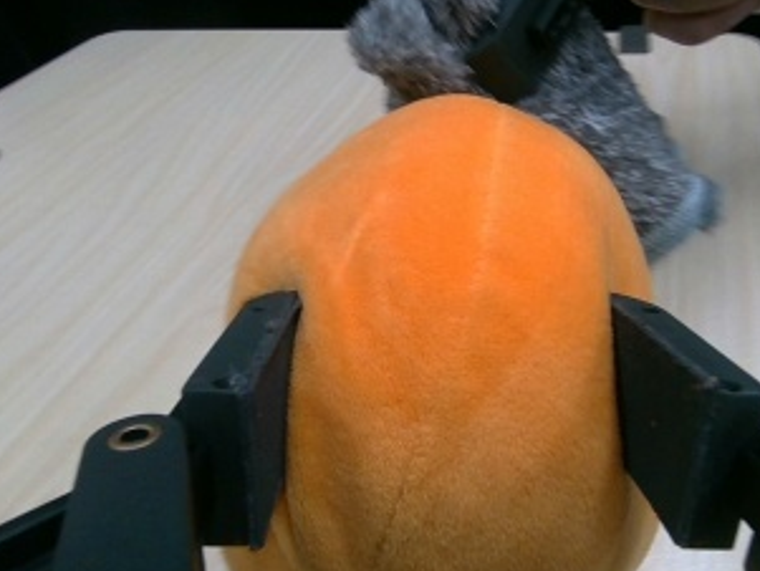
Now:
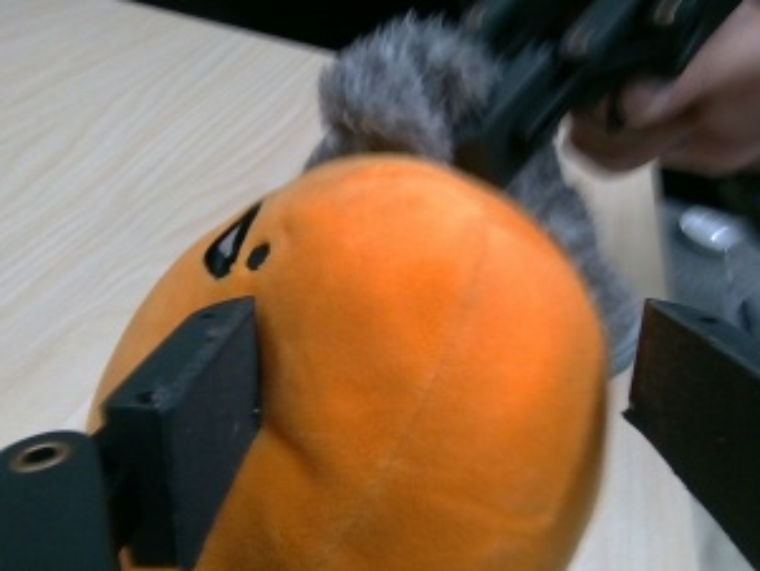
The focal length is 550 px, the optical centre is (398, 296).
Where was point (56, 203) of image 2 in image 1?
[163, 219]
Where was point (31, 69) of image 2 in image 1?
[130, 108]
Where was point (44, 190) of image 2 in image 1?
[152, 210]
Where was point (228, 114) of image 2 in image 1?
[304, 107]
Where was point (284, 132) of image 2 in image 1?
[358, 112]
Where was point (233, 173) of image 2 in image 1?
[315, 160]
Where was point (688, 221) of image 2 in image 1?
out of view
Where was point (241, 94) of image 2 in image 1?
[313, 86]
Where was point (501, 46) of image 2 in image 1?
out of view
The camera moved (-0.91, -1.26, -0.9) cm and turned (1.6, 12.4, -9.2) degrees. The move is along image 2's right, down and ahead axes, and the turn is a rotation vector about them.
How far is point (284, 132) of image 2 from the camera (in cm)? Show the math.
In image 1: (358, 112)
Lens distortion: small
Corrected for the turn = (358, 112) rotated by (-1.6, -12.4, 9.2) degrees = (266, 109)
Disparity in y = 109 - 132 = -23 px
Pixels from centre = 109 - 296 = -187 px
Depth = (focal length * move down - pixels from centre * move ahead) / disparity = (550 * (-1.26) - (-187) * (-0.9)) / (-23) = (-693 - 168.3) / (-23) = -861.3 / (-23) = 37.4 cm
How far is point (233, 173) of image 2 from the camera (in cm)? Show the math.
In image 1: (315, 160)
Lens distortion: small
Corrected for the turn = (315, 160) rotated by (-1.6, -12.4, 9.2) degrees = (212, 147)
Disparity in y = 147 - 173 = -26 px
Pixels from centre = 147 - 296 = -149 px
Depth = (focal length * move down - pixels from centre * move ahead) / disparity = (550 * (-1.26) - (-149) * (-0.9)) / (-26) = (-693 - 134.1) / (-26) = -827.1 / (-26) = 31.8 cm
